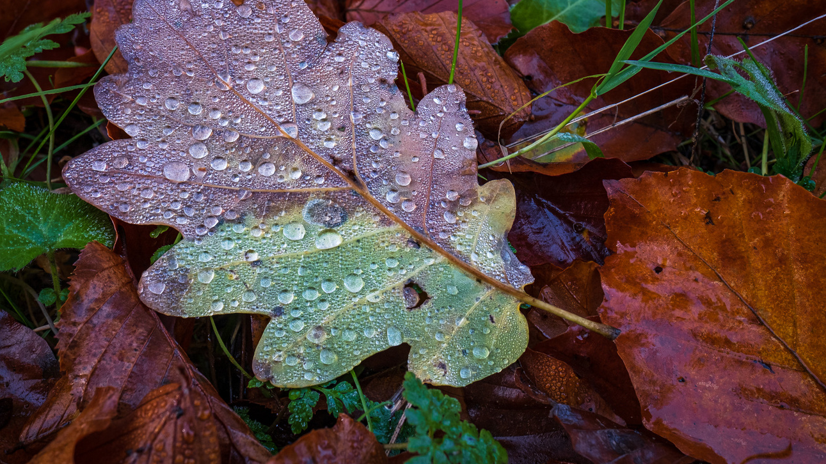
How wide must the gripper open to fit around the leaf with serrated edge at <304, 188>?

Around 7 centimetres.

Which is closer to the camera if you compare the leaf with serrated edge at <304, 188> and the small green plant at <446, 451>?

The small green plant.

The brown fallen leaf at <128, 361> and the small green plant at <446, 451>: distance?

Around 6 centimetres.

